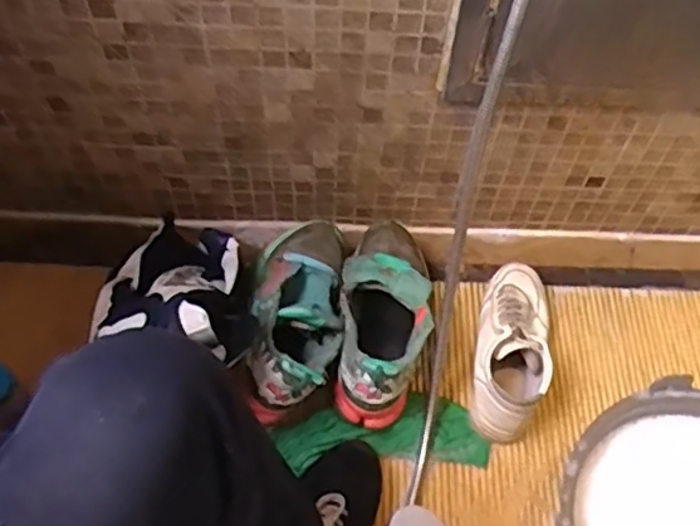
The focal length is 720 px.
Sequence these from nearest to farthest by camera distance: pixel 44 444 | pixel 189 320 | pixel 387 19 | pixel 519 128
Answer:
pixel 44 444 < pixel 189 320 < pixel 387 19 < pixel 519 128

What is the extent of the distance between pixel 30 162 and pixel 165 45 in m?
0.38

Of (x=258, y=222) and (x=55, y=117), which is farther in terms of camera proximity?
(x=258, y=222)

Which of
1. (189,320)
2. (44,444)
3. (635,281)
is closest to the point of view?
(44,444)

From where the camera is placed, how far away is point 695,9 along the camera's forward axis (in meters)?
0.76

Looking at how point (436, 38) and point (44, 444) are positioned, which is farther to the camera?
point (436, 38)

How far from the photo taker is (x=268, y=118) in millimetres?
900

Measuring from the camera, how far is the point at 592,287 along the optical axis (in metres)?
1.02

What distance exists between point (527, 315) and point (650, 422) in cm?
23.1

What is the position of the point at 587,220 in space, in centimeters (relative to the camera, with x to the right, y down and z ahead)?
(35.5, -6.3, 106.1)

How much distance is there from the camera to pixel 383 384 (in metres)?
0.80

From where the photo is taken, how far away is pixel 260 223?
3.586 ft

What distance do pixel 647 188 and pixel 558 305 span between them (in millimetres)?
205

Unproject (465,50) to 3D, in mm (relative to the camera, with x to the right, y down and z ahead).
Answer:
(128, -233, 787)

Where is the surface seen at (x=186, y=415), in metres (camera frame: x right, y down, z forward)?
(-0.085, 0.080, 0.378)

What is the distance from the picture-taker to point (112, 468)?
0.36 meters

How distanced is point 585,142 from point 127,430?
735 mm

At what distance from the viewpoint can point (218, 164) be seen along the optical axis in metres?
0.98

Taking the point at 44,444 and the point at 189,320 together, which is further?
the point at 189,320

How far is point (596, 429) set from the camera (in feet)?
2.30

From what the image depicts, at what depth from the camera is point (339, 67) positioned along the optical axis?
820 mm

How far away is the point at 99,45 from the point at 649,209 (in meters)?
0.77

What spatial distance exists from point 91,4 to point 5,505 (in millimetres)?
584
